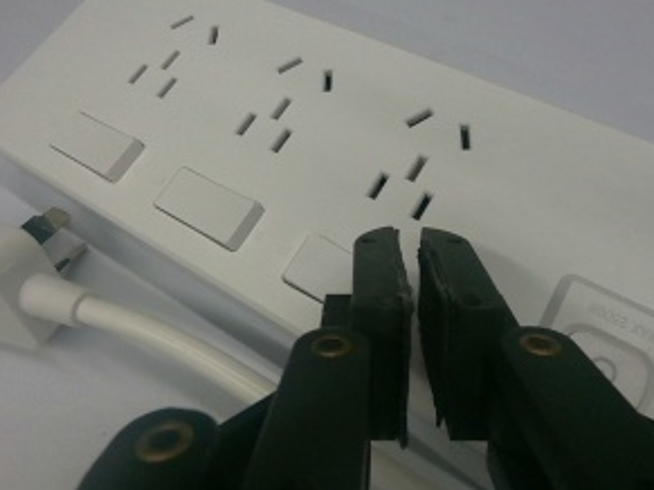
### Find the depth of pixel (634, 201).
11.0 centimeters

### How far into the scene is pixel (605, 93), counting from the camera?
15.0 centimeters

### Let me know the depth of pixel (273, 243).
12.5 centimeters

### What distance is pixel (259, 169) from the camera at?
13.5 centimeters

